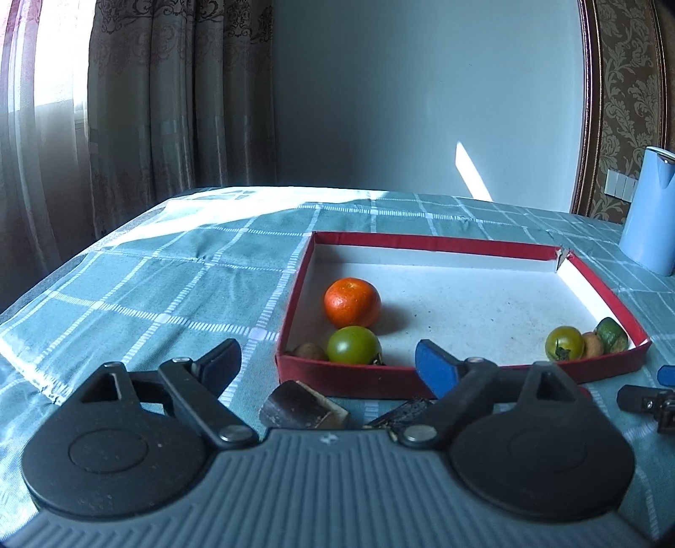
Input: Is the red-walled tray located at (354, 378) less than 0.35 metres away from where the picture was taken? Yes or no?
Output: Yes
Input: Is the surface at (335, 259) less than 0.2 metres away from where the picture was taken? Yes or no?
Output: No
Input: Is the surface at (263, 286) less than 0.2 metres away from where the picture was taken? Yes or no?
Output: No
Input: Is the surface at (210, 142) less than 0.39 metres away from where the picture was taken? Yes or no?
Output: No
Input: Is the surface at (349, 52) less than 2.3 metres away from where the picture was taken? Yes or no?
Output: Yes
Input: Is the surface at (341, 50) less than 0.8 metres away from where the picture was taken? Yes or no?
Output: No
